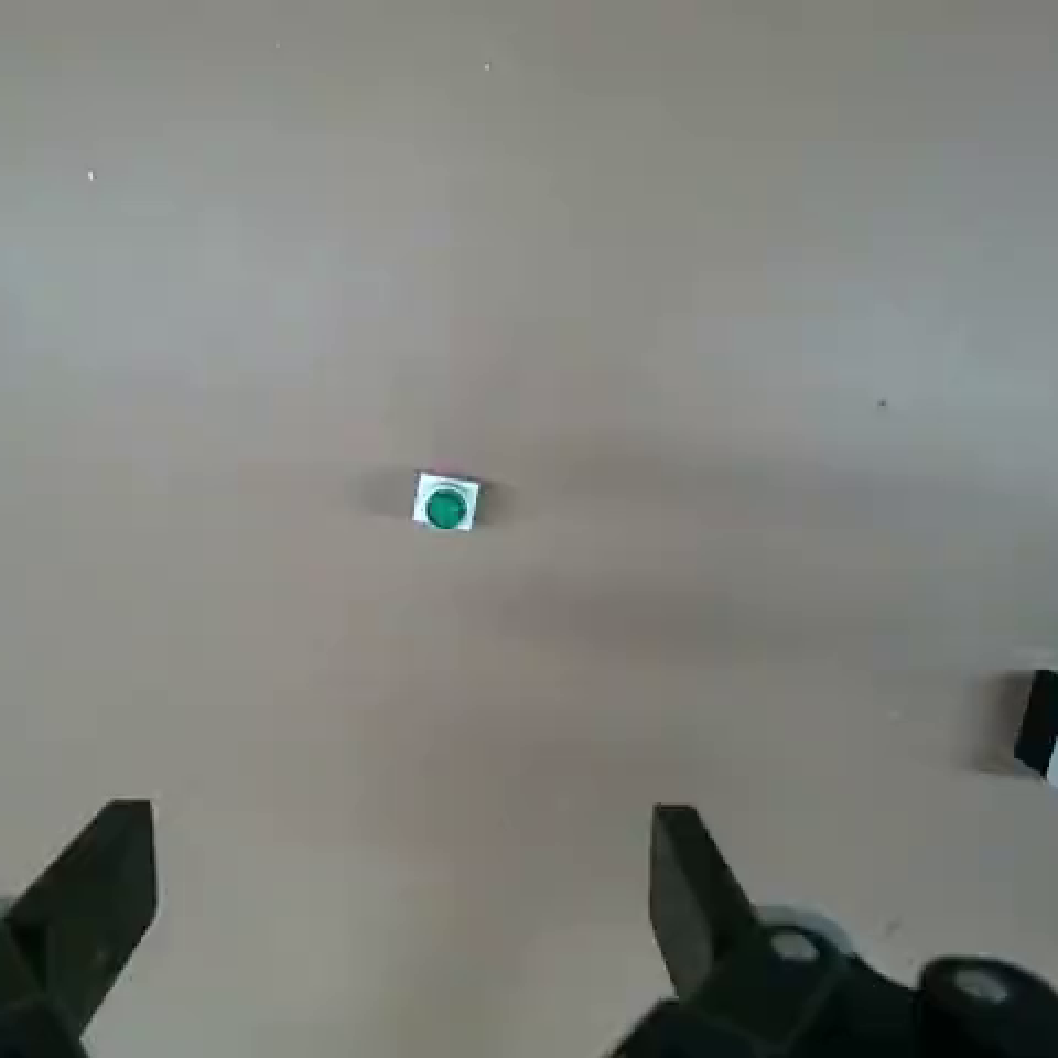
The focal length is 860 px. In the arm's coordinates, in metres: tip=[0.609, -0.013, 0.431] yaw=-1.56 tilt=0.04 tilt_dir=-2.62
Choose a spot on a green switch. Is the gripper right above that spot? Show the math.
Green switch: pixel (444, 508)
Spot straight below the gripper: (436, 529)
Offset right in the image ≈ 0.005 m
Offset up in the image ≈ 0.012 m
Image right, in the arm's axes = (cos(yaw), sin(yaw)) = (cos(-1.56), sin(-1.56)) = (0.011, -1.000)
Image up, in the arm's axes = (-sin(yaw), cos(yaw)) = (1.000, 0.011)
Move = offset right × image right + offset up × image up = 0.005 × (0.011, -1.000) + 0.012 × (1.000, 0.011) = (0.012, -0.005) m
New position = tip + move = (0.609, -0.013) + (0.012, -0.005) = (0.621, -0.018) m
Distance to move = √(0.012² + (-0.005)²) = 0.013 m
Lined up (within 0.02 m)? 0.013 < 0.02, so yes
